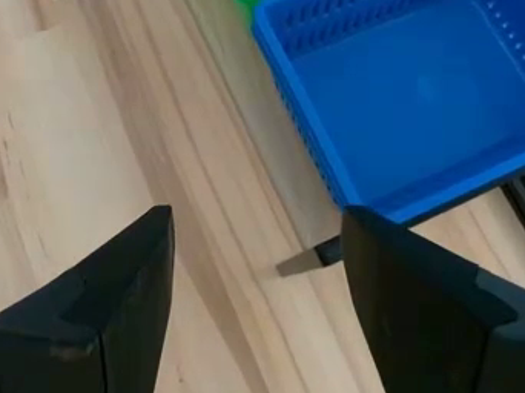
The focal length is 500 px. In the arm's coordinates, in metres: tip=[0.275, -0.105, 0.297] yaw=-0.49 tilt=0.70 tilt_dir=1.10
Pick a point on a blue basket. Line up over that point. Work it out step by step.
Blue basket: pixel (467, 74)
Where the gripper would land: (237, 290)
Gap right in the picture ≈ 0.125 m
Gap up in the picture ≈ 0.108 m
Picture right, in the arm's axes = (cos(yaw), sin(yaw)) = (cos(-0.49), sin(-0.49)) = (0.882, -0.471)
Picture up, in the arm's axes = (-sin(yaw), cos(yaw)) = (0.471, 0.882)
Move = gap right × picture right + gap up × picture up = 0.125 × (0.882, -0.471) + 0.108 × (0.471, 0.882) = (0.161, 0.036) m
Target = tip + move = (0.275, -0.105) + (0.161, 0.036) = (0.436, -0.069) m
Distance to move = √(0.161² + 0.036²) = 0.165 m
Lined up before moving (within 0.02 m)? 0.165 ≥ 0.02, so no
